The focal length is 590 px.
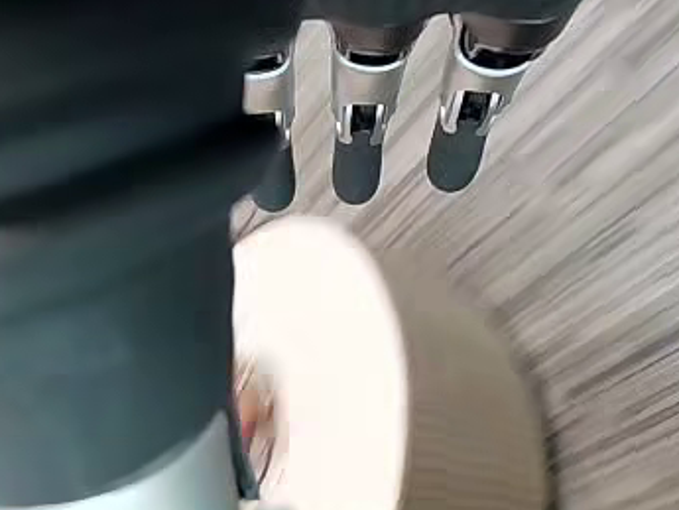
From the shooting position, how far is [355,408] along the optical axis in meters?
0.595

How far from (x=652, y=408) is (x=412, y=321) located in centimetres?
24.5

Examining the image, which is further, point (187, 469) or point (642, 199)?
point (642, 199)

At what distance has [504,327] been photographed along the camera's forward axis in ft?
2.537

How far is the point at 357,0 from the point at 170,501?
63mm

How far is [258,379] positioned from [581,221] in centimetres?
43.5

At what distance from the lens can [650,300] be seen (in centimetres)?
64.8

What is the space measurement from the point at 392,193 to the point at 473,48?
0.917 metres

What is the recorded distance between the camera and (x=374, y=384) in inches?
23.08

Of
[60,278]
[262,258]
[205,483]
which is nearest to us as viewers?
[60,278]

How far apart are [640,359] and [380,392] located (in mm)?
275

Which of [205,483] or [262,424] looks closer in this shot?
[205,483]

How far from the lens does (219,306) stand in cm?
6.8

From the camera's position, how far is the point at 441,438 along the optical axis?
61.5 cm

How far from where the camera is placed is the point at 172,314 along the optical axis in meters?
0.061

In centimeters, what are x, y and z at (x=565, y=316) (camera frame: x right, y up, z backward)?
(26.2, -7.0, -71.3)

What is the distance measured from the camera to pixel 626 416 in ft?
2.061

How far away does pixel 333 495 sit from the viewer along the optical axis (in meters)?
0.571

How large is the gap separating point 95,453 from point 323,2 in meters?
0.057

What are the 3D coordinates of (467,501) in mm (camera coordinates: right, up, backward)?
(128, -247, -617)

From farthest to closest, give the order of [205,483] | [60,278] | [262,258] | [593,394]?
[262,258]
[593,394]
[205,483]
[60,278]

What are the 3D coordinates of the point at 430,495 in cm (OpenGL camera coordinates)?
(8.7, -23.2, -59.1)

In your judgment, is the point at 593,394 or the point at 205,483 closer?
the point at 205,483
